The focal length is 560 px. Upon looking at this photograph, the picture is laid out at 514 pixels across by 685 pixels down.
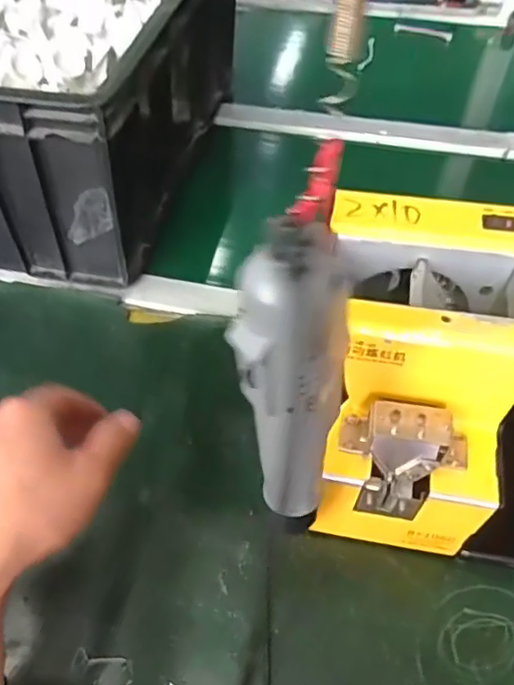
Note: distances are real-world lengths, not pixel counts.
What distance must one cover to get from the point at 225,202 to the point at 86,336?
18.40 inches

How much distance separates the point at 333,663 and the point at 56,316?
0.395 metres

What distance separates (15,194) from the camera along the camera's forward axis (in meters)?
0.504

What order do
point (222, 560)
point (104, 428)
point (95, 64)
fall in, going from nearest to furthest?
point (104, 428) → point (222, 560) → point (95, 64)

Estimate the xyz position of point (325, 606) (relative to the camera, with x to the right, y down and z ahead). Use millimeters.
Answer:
(45, 173, 342)

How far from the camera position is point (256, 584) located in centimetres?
35.4

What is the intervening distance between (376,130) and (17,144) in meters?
0.462

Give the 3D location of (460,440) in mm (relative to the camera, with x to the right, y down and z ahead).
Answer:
(120, 63, 345)

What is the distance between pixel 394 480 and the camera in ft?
1.098

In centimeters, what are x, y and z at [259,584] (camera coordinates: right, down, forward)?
(0.1, 16.4, 35.4)

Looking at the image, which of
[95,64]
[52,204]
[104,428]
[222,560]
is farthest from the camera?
[95,64]

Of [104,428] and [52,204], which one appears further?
[52,204]

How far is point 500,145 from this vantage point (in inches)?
30.11

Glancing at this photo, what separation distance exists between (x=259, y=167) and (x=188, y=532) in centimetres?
67.7

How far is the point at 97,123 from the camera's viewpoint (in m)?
0.448

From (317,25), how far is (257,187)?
248 mm

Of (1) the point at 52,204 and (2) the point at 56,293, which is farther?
(2) the point at 56,293

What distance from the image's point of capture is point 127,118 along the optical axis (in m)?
0.481

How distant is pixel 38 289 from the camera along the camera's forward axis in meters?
0.554

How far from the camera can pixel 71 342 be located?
20.81 inches

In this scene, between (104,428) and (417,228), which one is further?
(417,228)

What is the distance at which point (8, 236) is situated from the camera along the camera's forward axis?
52.9cm

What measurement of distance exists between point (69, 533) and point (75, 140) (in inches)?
12.33
